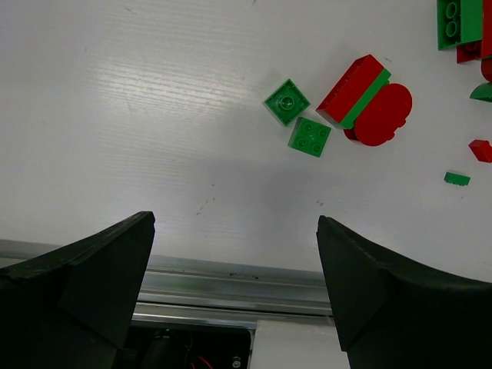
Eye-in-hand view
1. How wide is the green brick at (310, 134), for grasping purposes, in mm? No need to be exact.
34 mm
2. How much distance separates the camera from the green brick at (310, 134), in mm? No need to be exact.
297 mm
